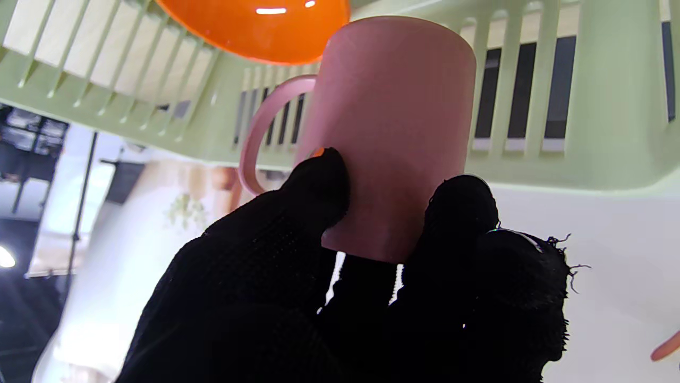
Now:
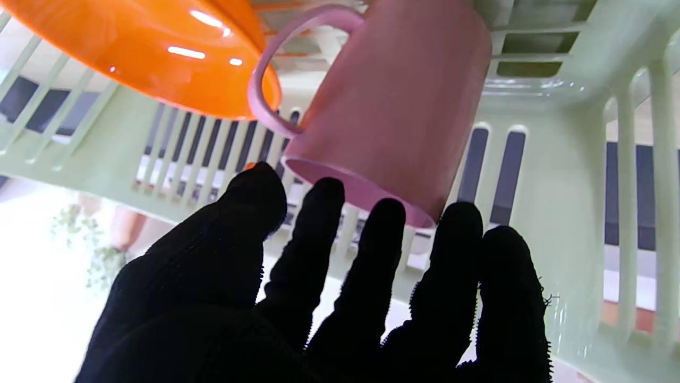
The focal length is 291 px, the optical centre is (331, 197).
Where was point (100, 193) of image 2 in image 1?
[208, 158]
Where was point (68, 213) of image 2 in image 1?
[182, 200]
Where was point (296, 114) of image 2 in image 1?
hidden
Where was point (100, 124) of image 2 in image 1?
[204, 100]
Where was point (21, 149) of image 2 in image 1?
[154, 124]
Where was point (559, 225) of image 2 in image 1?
[626, 64]
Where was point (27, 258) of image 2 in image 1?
[157, 239]
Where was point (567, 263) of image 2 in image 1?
[638, 95]
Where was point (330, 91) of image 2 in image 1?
moved
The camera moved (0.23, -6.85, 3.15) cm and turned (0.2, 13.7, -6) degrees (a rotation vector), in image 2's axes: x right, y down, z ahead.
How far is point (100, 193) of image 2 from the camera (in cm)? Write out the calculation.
Same point in image 1: (208, 158)
Lens distortion: small
Corrected for the turn = (208, 158) rotated by (-0.2, -13.7, 6) degrees = (121, 135)
Shift in y = 135 - 193 = -58 px
Pixels from centre = 135 - 197 = -62 px
Depth = (focal length × move down - pixels from centre × move ahead) / shift = (291 × (-6.85) - (-62) × 3.15) / (-58) = (-1993.35 - (-195.3)) / (-58) = -1798.05 / (-58) = 31.0 cm
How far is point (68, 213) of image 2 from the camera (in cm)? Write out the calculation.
Same point in image 1: (182, 200)
Lens distortion: small
Corrected for the turn = (182, 200) rotated by (-0.2, -13.7, 6) degrees = (80, 179)
Shift in y = 179 - 213 = -34 px
Pixels from centre = 179 - 197 = -18 px
Depth = (focal length × move down - pixels from centre × move ahead) / shift = (291 × (-6.85) - (-18) × 3.15) / (-34) = (-1993.35 - (-56.7)) / (-34) = -1936.65 / (-34) = 57.0 cm
